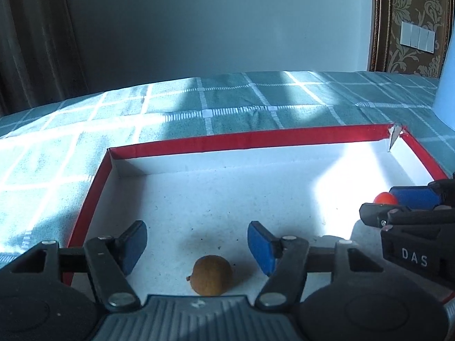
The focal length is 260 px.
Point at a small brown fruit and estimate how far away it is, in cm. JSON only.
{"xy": [212, 275], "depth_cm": 13.6}
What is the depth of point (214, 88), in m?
0.423
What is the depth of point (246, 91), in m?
0.406
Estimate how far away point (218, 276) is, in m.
0.136
